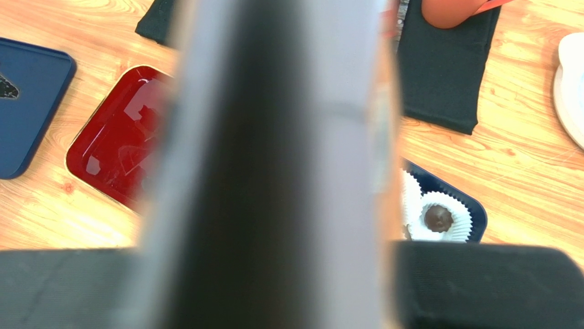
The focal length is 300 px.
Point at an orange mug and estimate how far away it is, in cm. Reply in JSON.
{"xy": [445, 13], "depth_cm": 37.3}
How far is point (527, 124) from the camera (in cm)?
36.7
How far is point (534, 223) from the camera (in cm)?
33.6
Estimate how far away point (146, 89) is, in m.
0.396
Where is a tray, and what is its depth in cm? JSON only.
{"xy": [37, 67], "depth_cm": 41.1}
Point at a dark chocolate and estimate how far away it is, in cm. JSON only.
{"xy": [439, 220], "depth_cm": 31.6}
